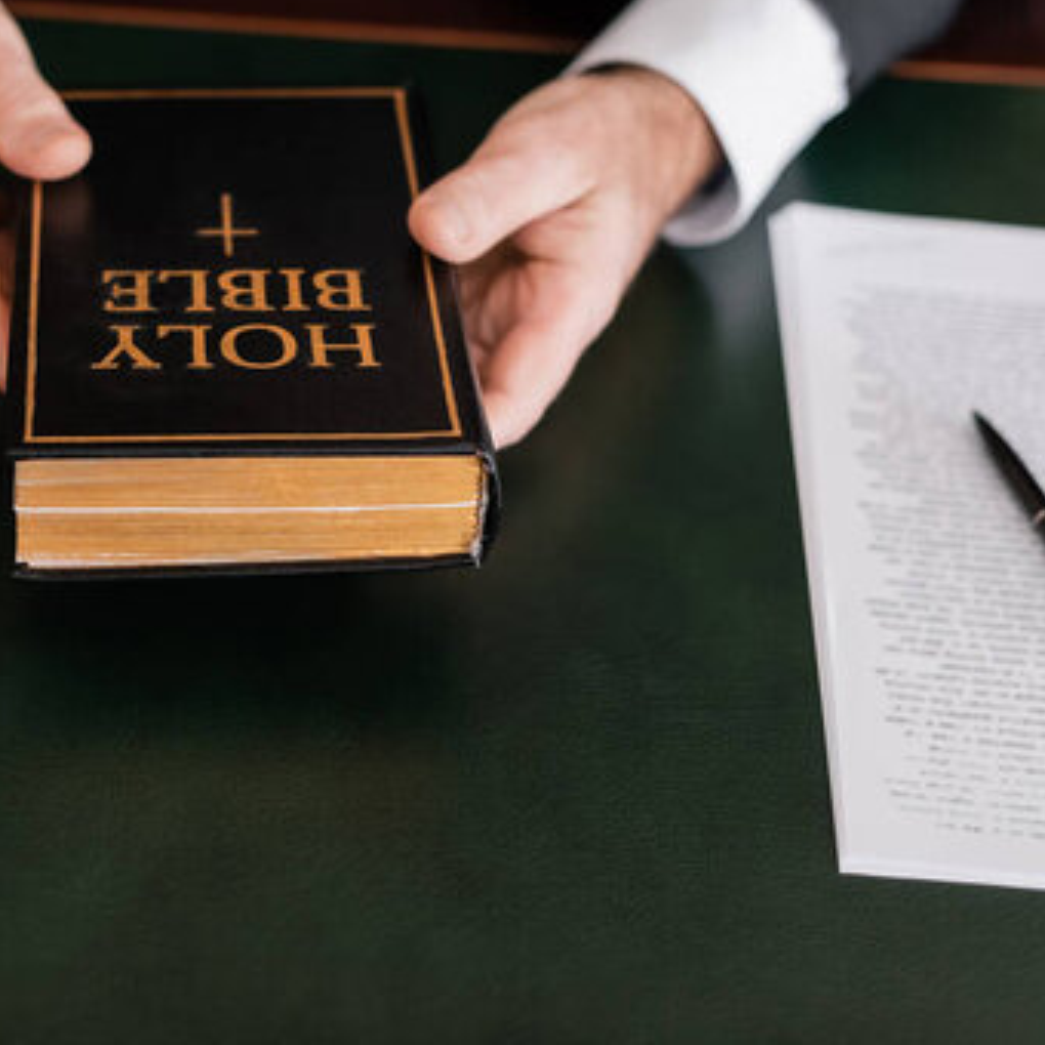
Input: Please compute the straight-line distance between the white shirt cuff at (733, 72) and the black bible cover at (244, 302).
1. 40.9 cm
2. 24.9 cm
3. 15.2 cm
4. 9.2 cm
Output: 2. 24.9 cm
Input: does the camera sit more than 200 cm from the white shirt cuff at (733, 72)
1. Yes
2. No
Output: 2. No
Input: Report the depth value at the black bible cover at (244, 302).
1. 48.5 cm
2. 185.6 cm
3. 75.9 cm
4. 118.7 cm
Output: 3. 75.9 cm
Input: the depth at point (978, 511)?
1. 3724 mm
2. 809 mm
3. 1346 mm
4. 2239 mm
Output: 2. 809 mm
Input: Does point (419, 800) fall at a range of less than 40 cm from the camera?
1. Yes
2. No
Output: 2. No
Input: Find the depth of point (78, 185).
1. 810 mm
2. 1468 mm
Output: 1. 810 mm
